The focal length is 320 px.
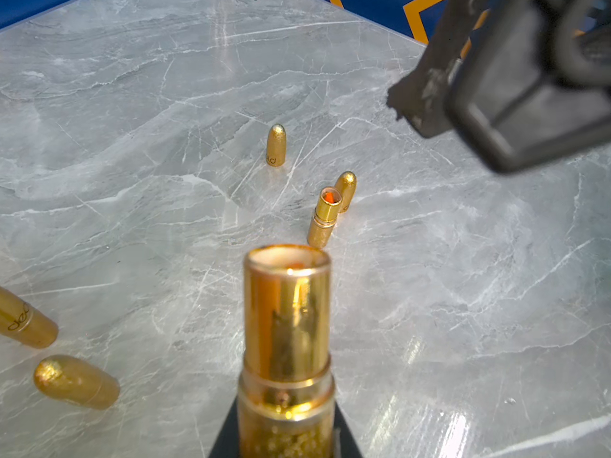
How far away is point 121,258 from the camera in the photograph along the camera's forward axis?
24.6 cm

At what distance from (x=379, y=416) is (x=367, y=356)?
35 mm

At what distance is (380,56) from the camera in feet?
1.444

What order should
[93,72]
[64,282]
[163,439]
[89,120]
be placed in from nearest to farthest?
[163,439]
[64,282]
[89,120]
[93,72]

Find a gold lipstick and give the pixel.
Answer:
(287, 338)

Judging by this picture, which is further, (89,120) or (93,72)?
(93,72)

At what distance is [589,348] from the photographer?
0.267 m

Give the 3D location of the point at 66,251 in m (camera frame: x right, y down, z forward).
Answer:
(-0.188, 0.016, 0.242)

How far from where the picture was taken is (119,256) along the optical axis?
24.6 centimetres

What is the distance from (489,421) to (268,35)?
17.98 inches

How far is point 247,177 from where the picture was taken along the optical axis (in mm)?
303

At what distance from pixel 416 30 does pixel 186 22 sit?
1.188 feet

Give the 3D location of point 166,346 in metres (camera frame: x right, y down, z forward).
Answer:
(-0.097, 0.076, 0.220)

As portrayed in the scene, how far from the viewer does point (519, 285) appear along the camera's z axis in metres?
0.286

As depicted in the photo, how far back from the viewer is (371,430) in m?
0.214

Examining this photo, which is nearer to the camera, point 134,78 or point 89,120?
point 89,120

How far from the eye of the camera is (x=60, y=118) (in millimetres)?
308

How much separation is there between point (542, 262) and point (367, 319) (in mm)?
175
